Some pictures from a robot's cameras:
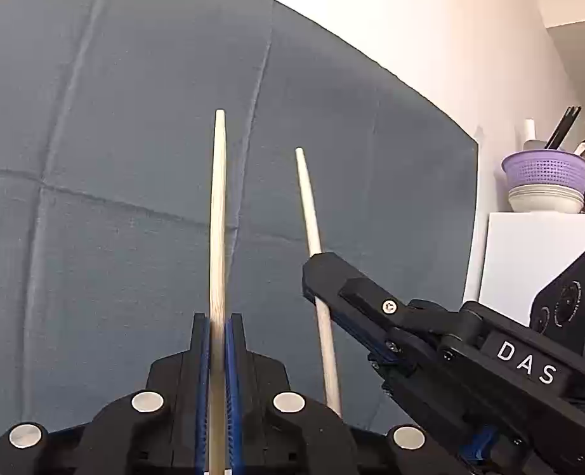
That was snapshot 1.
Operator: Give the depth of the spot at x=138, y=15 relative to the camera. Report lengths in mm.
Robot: around 334 millimetres
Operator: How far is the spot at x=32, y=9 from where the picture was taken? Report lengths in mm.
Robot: around 264 millimetres
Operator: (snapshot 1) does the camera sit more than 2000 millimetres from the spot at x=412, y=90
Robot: no
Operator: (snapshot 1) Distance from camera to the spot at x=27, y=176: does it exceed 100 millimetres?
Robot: yes
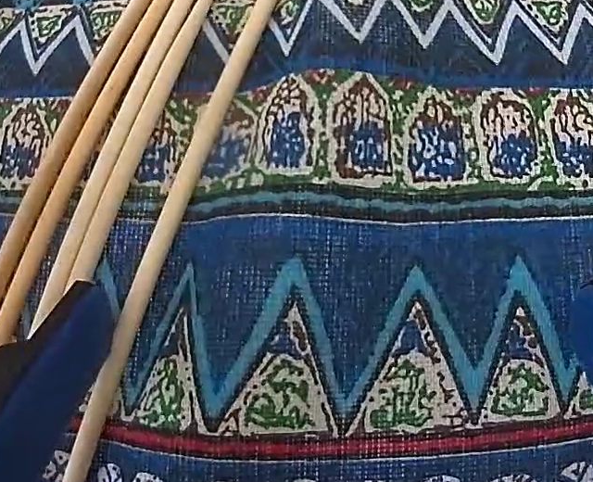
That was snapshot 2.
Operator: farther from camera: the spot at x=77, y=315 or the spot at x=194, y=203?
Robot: the spot at x=194, y=203
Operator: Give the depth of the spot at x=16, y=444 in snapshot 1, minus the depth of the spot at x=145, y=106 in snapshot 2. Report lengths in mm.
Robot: -81 millimetres
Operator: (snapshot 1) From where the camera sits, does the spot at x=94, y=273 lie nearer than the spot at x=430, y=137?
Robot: yes
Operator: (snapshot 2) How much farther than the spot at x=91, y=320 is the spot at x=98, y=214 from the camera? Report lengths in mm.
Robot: around 23 millimetres
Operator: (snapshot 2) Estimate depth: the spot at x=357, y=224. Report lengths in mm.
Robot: around 124 millimetres
